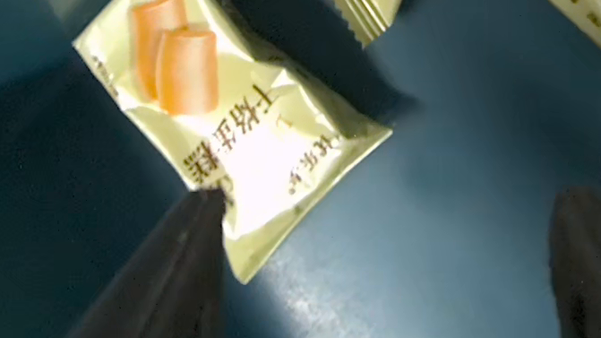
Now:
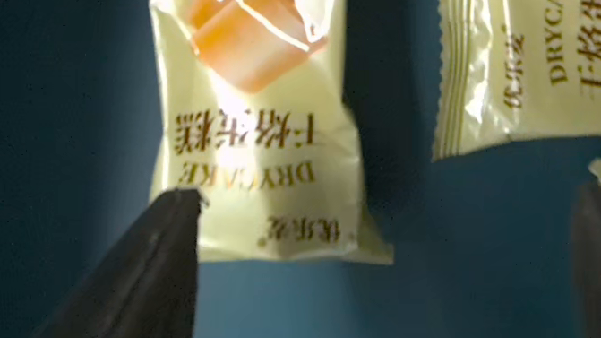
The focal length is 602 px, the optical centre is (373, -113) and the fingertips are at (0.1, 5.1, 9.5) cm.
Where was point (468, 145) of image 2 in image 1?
[383, 15]
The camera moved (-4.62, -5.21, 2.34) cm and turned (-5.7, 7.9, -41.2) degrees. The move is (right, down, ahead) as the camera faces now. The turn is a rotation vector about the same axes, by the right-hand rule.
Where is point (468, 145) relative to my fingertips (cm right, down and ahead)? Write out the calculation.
Match in image 1: (383, 15)
Lens distortion: small
Corrected for the turn = (383, 15) rotated by (5.7, -7.9, 41.2) degrees = (240, -94)
Shift in y = -94 - 145 = -239 px
Pixels from centre = -94 - (-113) = 19 px
Depth = (focal length * move down - pixels from centre * move ahead) / shift = (602 * (-5.21) - 19 * 2.34) / (-239) = (-3136.42 - 44.46) / (-239) = -3180.88 / (-239) = 13.3 cm
Right of the camera ≈ 2.1 cm
Down from the camera ≈ 5.3 cm
From the fingertips = (right, down, depth) - fingertips = (2.1, 5.3, 13.3) - (0.1, 5.1, 9.5) = (2.0, 0.2, 3.8) cm
Between the fingers? no
